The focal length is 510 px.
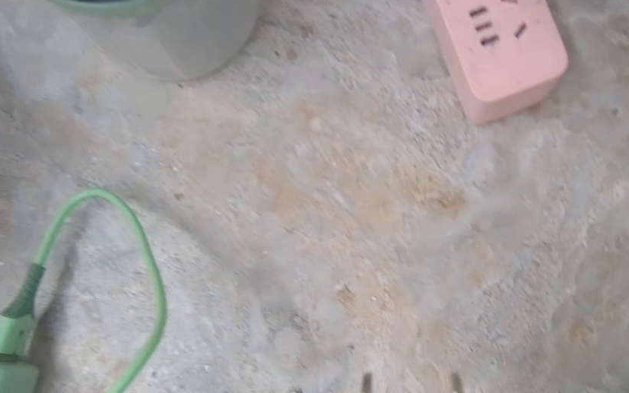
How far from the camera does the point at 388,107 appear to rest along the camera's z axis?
0.827 feet

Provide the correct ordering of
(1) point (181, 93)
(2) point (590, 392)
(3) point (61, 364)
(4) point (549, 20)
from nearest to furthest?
1. (2) point (590, 392)
2. (4) point (549, 20)
3. (3) point (61, 364)
4. (1) point (181, 93)

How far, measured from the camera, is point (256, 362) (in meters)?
0.229

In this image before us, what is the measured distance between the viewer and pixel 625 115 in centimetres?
23.3

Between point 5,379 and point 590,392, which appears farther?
point 5,379

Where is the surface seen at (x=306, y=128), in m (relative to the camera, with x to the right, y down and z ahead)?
(-0.002, -0.028, 0.255)

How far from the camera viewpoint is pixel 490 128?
0.241m

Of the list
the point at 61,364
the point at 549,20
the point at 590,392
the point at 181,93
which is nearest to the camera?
the point at 590,392

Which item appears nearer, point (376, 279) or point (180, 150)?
point (376, 279)

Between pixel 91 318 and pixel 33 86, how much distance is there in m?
0.110

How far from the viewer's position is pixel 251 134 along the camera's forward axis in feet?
0.849

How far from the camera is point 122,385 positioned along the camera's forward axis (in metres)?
0.224

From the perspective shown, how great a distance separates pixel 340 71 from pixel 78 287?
15.2 centimetres

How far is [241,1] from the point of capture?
24.7 cm

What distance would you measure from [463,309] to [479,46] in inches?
4.22

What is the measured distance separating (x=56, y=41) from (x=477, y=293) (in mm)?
231

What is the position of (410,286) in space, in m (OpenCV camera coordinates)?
(0.045, 0.039, 0.227)

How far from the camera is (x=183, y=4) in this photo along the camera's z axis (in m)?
0.220

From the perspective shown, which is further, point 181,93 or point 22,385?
point 181,93

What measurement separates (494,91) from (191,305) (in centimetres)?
16.0

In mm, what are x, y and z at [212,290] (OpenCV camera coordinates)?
(-44, 42, 241)

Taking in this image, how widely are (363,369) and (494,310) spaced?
0.212 ft

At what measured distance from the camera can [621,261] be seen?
21.5cm
